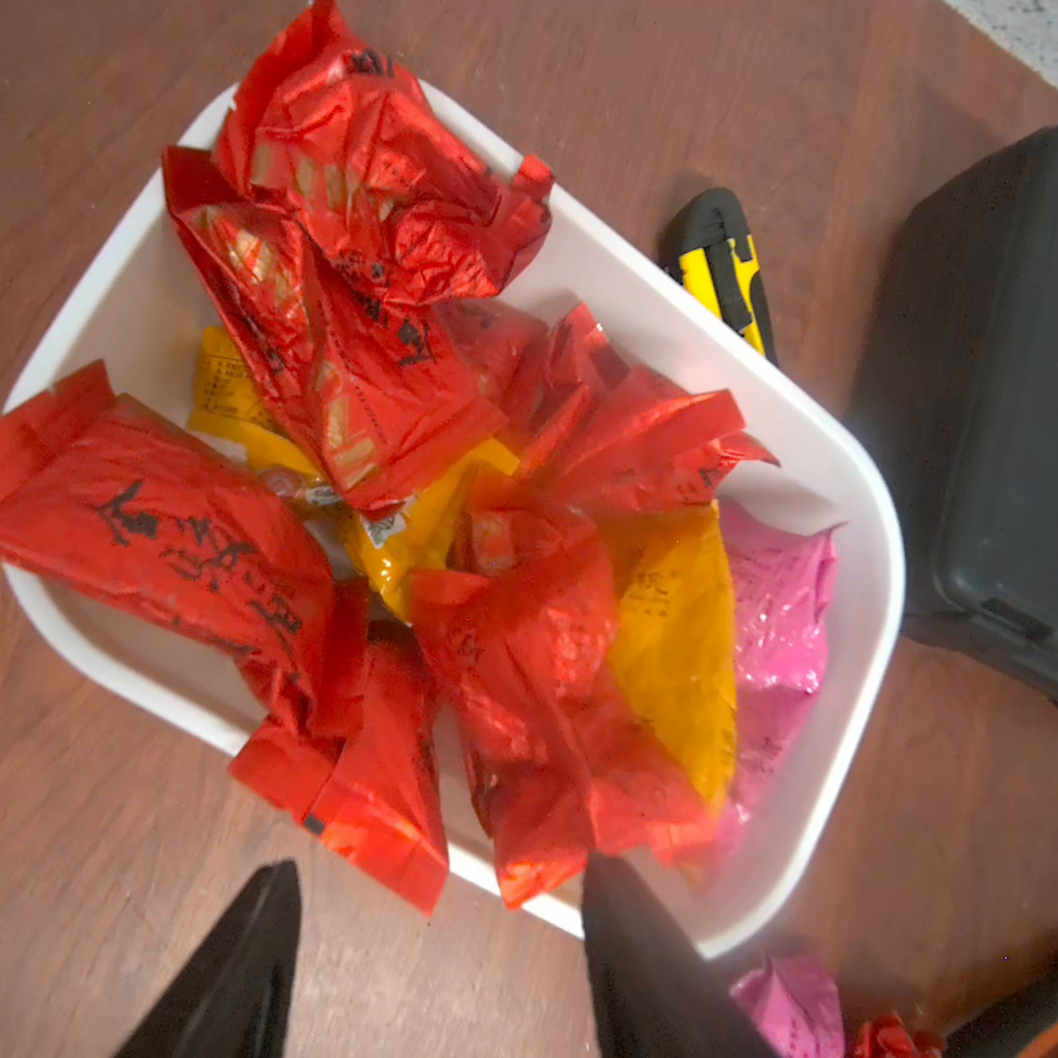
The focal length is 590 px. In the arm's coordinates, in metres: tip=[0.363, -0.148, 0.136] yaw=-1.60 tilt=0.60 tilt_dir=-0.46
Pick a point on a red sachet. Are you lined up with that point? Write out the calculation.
Red sachet: pixel (339, 148)
Going straight down, the gripper lands at: (400, 794)
Offset right in the image ≈ -0.015 m
Offset up in the image ≈ 0.141 m
Image right, in the arm's axes = (cos(yaw), sin(yaw)) = (cos(-1.60), sin(-1.60)) = (-0.029, -1.000)
Image up, in the arm's axes = (-sin(yaw), cos(yaw)) = (1.000, -0.029)
Move = offset right × image right + offset up × image up = -0.015 × (-0.029, -1.000) + 0.141 × (1.000, -0.029) = (0.141, 0.011) m
Goal = tip + move = (0.363, -0.148) + (0.141, 0.011) = (0.504, -0.137) m
Distance to move = √(0.141² + 0.011²) = 0.141 m
Lined up (within 0.02 m)? 0.141 ≥ 0.02, so no
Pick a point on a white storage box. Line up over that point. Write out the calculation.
White storage box: pixel (133, 317)
Going straight down, the gripper lands at: (400, 794)
Offset right in the image ≈ -0.064 m
Offset up in the image ≈ 0.108 m
Image right, in the arm's axes = (cos(yaw), sin(yaw)) = (cos(-1.60), sin(-1.60)) = (-0.029, -1.000)
Image up, in the arm's axes = (-sin(yaw), cos(yaw)) = (1.000, -0.029)
Move = offset right × image right + offset up × image up = -0.064 × (-0.029, -1.000) + 0.108 × (1.000, -0.029) = (0.110, 0.061) m
Goal = tip + move = (0.363, -0.148) + (0.110, 0.061) = (0.473, -0.087) m
Distance to move = √(0.110² + 0.061²) = 0.126 m
Lined up to begin with (within 0.02 m)? 0.126 ≥ 0.02, so no
